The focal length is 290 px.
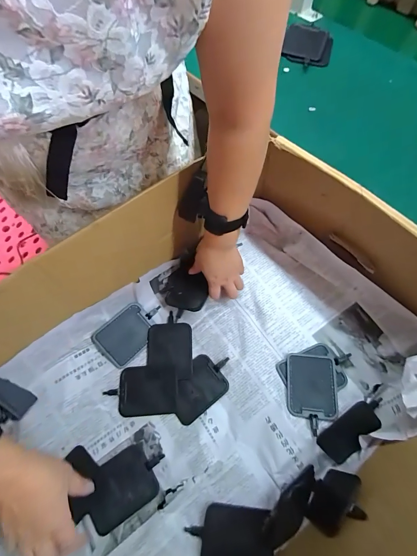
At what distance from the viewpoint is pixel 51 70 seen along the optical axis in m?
0.190

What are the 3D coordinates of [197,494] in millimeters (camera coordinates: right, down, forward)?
(-17, 320, 432)

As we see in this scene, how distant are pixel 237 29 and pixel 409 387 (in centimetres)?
47.2

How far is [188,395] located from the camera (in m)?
0.497

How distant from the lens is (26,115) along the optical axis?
0.660 feet

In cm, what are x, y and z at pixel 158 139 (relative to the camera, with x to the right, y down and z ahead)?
(-7.3, -20.2, 42.5)

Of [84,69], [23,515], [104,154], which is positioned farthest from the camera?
[104,154]

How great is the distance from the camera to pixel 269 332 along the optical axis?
0.539m

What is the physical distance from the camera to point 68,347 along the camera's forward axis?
489 millimetres

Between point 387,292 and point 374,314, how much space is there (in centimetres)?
6.8

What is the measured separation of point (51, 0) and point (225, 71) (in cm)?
15.4

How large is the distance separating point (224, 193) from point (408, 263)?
25.9 centimetres

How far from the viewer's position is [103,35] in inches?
7.12

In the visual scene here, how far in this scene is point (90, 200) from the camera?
457mm

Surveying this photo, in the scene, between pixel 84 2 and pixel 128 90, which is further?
pixel 128 90

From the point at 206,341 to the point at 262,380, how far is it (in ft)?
0.387

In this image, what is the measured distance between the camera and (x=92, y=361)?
513mm

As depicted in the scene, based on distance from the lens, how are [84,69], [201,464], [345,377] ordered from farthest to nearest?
[345,377] → [201,464] → [84,69]

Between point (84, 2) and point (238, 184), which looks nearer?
point (84, 2)

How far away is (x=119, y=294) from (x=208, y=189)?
0.785 feet

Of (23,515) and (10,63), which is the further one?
(23,515)

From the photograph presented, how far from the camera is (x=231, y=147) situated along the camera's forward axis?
316mm

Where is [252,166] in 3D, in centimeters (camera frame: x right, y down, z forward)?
(5.3, -13.2, 34.7)
